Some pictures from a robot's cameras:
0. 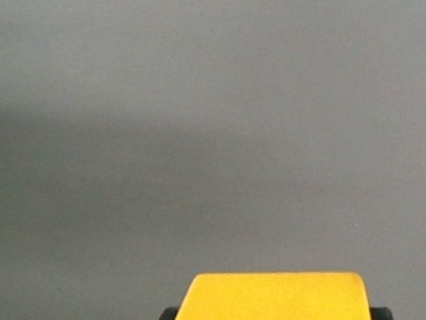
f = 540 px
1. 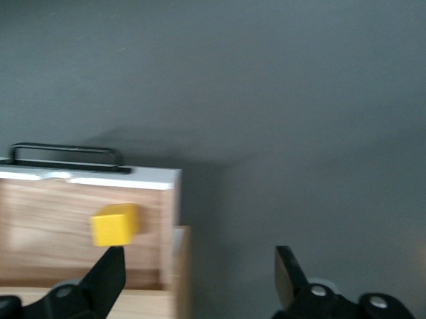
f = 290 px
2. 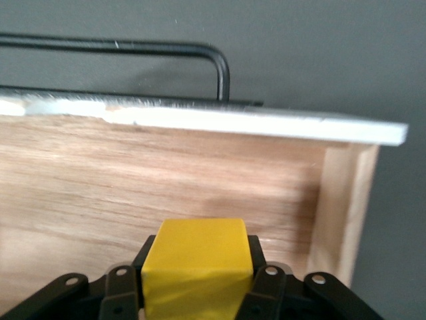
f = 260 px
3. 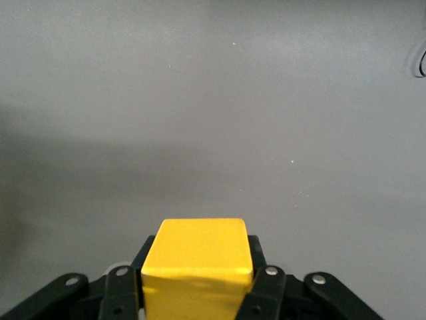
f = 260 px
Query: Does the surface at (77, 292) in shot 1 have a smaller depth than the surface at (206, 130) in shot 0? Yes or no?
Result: Yes.
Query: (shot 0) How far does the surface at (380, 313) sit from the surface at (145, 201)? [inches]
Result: 18.7 in.
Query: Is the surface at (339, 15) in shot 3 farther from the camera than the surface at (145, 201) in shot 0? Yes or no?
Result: No.
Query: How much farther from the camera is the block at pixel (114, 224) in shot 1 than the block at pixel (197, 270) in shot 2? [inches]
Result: 12.3 in.
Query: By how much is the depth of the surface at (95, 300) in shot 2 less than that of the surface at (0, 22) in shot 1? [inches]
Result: 15.5 in.
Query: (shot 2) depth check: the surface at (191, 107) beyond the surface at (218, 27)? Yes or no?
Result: No.
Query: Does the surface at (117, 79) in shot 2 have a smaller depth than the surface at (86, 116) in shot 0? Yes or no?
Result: Yes.
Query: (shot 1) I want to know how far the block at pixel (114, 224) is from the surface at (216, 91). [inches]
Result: 11.3 in.
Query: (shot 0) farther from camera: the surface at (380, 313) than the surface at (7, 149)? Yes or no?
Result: No.
